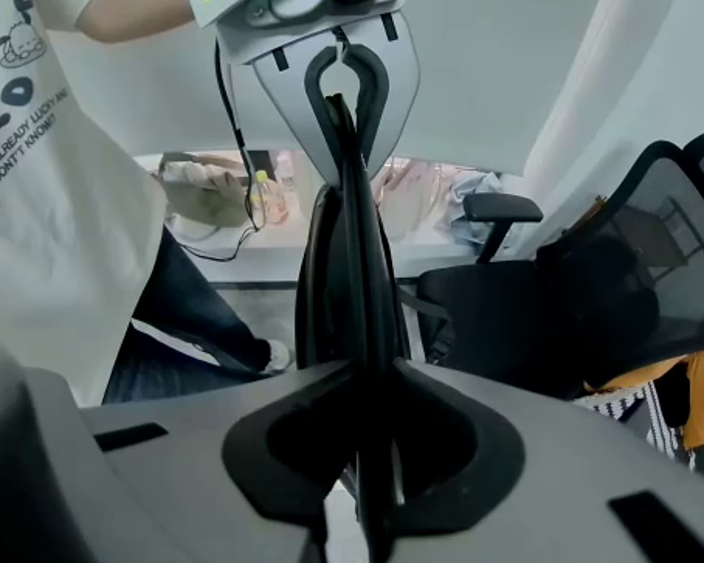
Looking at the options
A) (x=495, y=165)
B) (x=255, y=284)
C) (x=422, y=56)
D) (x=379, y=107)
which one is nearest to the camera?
(x=379, y=107)

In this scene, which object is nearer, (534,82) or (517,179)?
(534,82)

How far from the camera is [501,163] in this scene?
2.074 feet

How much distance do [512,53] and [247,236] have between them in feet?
3.39

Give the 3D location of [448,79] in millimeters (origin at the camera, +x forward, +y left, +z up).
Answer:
(440, -244, 520)

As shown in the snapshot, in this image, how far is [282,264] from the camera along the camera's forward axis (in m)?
0.95

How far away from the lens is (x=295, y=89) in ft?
0.36

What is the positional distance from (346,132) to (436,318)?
58.0 centimetres

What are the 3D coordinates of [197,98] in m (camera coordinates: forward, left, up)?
(0.508, 0.477, 0.515)

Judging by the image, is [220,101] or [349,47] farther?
[220,101]

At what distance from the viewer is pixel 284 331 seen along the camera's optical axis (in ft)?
3.52

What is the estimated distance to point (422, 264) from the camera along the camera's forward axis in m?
0.93

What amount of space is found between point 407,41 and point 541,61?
0.71 meters

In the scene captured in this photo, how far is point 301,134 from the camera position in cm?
13.3

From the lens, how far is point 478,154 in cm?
61.3

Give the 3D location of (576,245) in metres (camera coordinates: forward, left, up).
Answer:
(0.530, -0.687, 0.086)

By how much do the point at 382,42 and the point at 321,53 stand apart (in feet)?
0.12

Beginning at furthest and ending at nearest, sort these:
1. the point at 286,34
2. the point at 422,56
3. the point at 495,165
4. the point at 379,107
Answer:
the point at 495,165 > the point at 422,56 > the point at 379,107 > the point at 286,34

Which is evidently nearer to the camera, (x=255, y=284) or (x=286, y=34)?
(x=286, y=34)

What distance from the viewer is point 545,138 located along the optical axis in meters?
0.53

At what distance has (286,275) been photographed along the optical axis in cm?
103.2

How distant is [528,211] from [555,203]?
0.829 ft

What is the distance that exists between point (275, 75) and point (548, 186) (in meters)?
0.86
